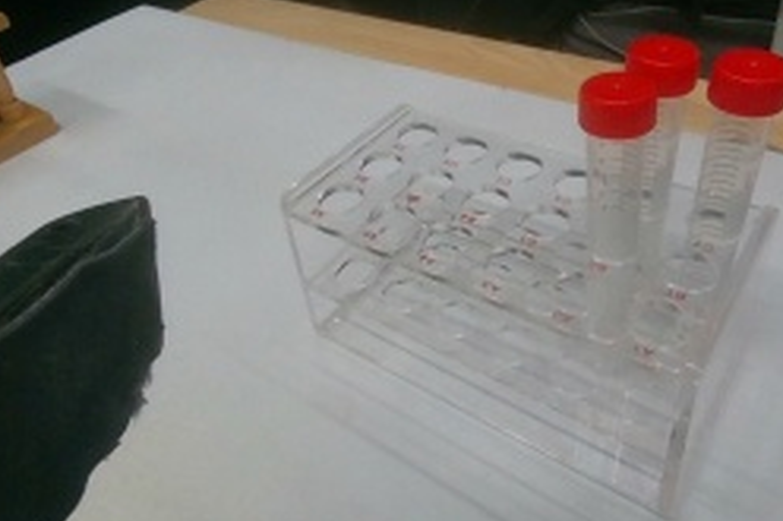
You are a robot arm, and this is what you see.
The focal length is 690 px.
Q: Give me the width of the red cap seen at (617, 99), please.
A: Around 1.9 centimeters across.
